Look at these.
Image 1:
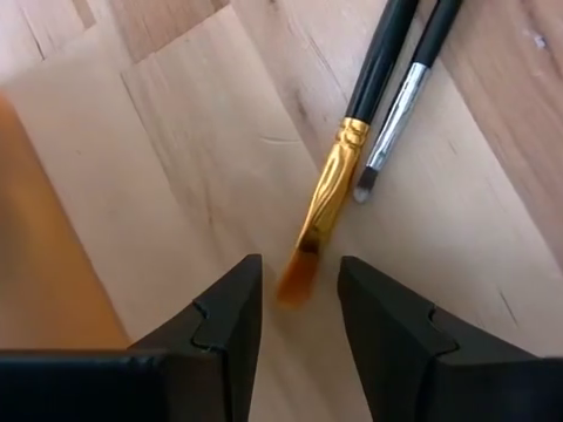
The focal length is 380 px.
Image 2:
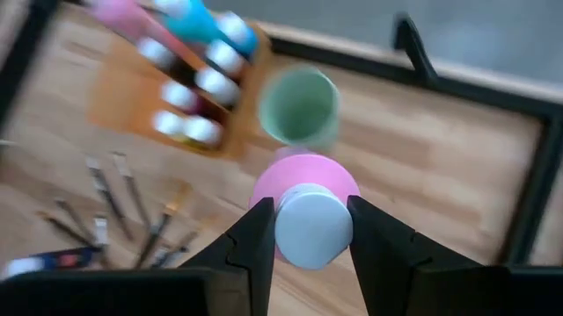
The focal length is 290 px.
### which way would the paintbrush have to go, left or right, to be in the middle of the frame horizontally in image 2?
Right

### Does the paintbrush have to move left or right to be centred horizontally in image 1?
Left

